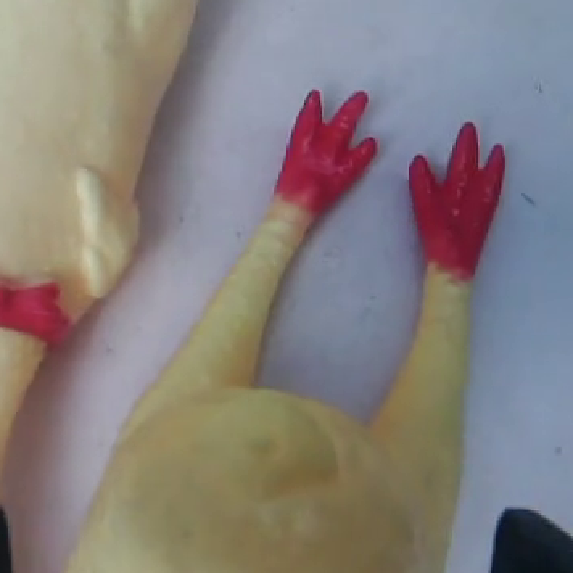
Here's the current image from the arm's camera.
If this shot were printed on clear film and looked at from the back, would the chicken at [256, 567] appear on the right or left of the red feet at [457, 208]?
1. right 2. left
1.
For a time-of-flight sensor at the lens, would the chicken or the red feet return its echo later? Choose the red feet or the chicken.
1. the chicken 2. the red feet
2.
If motion from the chicken's position to the red feet's position continued one more equal step, would it end up to the left or right of the red feet?
1. left 2. right
2.
After exchanging the positions of the red feet and the chicken, would the camera see the chicken as the more distant of the two?
1. yes 2. no
1.
